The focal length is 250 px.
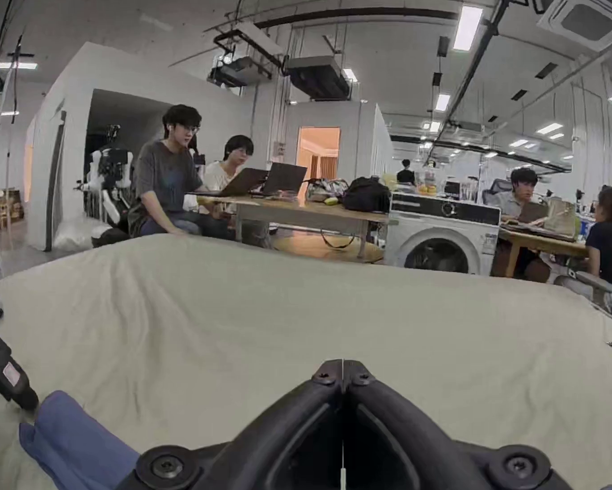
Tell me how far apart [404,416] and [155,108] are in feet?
18.89

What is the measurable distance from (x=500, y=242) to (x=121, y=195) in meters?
3.59

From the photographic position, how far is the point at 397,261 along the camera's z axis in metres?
1.26

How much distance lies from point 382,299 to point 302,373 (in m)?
0.35

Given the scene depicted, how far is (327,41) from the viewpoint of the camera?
17.757ft

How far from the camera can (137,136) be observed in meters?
4.59

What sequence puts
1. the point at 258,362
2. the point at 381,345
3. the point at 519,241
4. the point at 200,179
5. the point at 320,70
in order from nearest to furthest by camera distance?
the point at 258,362 < the point at 381,345 < the point at 519,241 < the point at 200,179 < the point at 320,70

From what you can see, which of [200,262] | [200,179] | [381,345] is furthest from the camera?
[200,179]

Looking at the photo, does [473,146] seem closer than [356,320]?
No

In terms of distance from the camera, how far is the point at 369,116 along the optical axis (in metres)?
5.65

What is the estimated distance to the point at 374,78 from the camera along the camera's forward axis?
6.64 m

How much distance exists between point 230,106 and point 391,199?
5728 mm

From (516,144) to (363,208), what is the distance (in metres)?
8.35

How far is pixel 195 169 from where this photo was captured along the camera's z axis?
166.4cm

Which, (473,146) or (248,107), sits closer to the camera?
(248,107)

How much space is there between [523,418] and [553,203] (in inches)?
55.06

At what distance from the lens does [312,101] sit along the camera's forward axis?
5.95 m

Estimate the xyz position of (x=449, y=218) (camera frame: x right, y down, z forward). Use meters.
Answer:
(0.700, -0.137, 1.105)

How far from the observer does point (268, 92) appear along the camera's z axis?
567.2cm

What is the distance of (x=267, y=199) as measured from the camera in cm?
131.7

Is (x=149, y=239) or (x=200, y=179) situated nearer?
(x=149, y=239)

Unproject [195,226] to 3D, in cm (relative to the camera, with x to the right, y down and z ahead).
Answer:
(-64.3, -10.9, 139.9)

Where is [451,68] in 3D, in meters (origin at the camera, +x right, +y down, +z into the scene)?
(4.053, -5.285, 5.438)
